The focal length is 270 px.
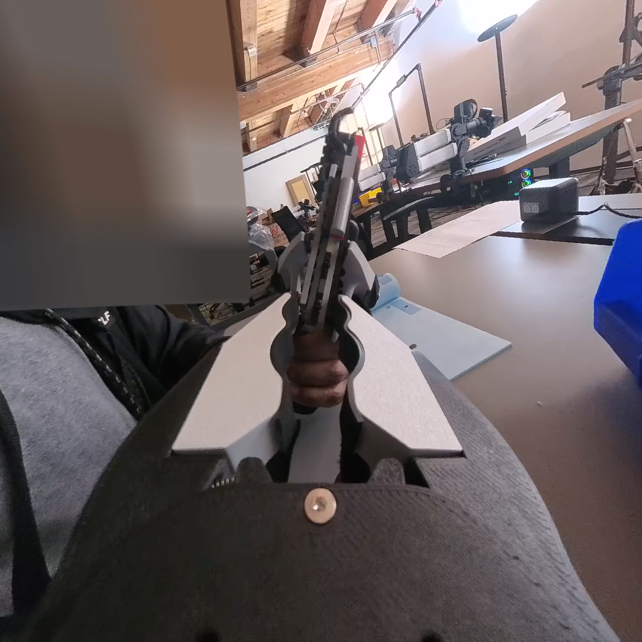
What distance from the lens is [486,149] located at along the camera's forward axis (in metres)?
1.420

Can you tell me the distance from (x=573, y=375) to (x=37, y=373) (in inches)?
15.20

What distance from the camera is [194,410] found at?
0.072m

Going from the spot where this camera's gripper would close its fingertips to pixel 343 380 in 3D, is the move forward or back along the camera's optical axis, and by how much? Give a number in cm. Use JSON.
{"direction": "forward", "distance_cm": 8.1}

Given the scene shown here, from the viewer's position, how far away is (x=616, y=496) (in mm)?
143

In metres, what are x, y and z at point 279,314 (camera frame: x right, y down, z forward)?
(-0.018, -0.003, 0.113)

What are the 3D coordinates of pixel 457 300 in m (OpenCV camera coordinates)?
(0.186, -0.029, 0.369)

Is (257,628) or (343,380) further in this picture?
(343,380)

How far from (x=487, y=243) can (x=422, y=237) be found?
0.701 feet

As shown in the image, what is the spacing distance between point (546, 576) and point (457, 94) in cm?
586.2

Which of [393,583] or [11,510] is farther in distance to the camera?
[11,510]

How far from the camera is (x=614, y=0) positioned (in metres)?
2.472

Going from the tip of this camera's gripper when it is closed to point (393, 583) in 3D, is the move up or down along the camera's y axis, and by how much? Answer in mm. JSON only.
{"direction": "down", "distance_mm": 56}

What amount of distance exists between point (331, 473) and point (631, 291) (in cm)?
25.3

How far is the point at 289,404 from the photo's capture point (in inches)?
3.02

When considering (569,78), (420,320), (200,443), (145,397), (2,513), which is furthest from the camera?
(569,78)

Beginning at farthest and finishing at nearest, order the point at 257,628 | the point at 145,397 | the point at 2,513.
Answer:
the point at 145,397 → the point at 2,513 → the point at 257,628

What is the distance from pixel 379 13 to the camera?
14.413ft

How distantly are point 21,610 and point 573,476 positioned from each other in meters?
0.302

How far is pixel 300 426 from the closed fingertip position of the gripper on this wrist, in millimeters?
176

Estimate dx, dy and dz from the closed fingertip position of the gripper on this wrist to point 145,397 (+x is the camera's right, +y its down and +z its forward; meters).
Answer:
(-0.177, 0.092, 0.122)

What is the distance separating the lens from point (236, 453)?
0.064m

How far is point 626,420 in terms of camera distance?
171 millimetres

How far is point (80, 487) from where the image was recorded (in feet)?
0.587

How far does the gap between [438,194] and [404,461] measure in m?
1.574

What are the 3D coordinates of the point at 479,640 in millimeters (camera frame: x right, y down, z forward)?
(22, 44, 37)

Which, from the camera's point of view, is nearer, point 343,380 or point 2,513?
point 2,513
